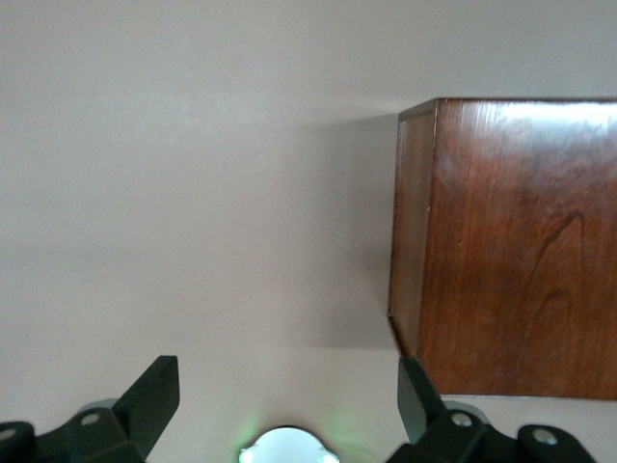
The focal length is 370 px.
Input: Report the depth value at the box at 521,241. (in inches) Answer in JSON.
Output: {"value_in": 15.8}
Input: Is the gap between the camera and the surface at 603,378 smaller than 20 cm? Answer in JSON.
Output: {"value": false}
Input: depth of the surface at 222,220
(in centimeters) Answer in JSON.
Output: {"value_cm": 63.1}
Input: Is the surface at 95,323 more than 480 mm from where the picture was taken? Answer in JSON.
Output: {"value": true}
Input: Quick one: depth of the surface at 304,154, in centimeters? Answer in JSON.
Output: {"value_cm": 59.9}
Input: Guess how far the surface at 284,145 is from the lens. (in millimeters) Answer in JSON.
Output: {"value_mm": 597}
